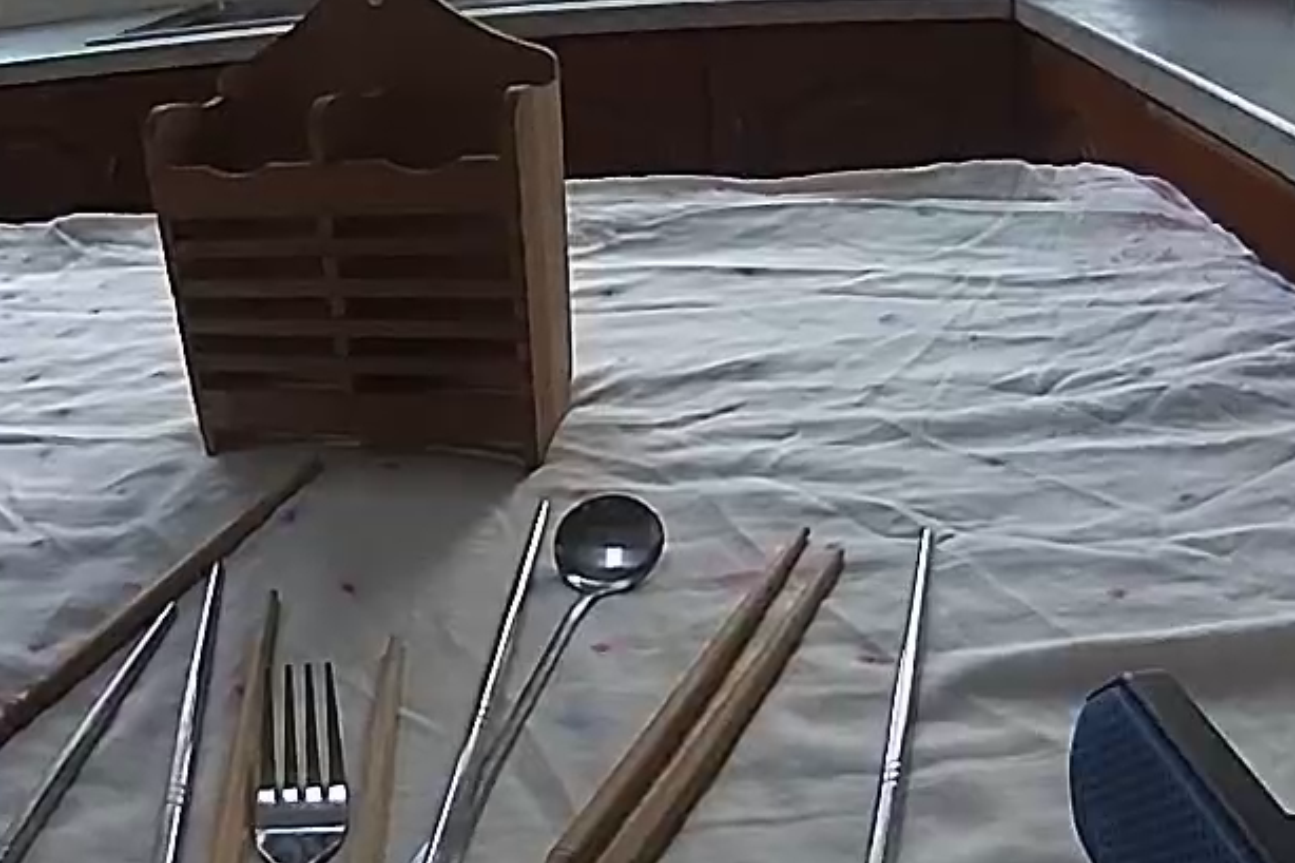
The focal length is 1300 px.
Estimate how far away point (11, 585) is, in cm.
41.6
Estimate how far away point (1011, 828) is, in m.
0.271
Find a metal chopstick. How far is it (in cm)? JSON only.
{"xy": [888, 796], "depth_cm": 28.7}
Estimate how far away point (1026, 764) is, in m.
0.291
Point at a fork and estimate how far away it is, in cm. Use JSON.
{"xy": [302, 796], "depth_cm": 30.6}
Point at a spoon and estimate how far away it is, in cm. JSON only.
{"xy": [606, 547], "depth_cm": 40.3}
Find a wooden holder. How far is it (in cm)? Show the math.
Location: (361, 214)
Edge pixels: (159, 222), (564, 206)
Apparent size = sqrt((564 - 159)**2 + (222 - 206)**2) = 405 px
Real size ~ 15.7 cm
Depth = focal length * real size / apparent size = 1300 * 15.7 / 405 = 50.4 cm
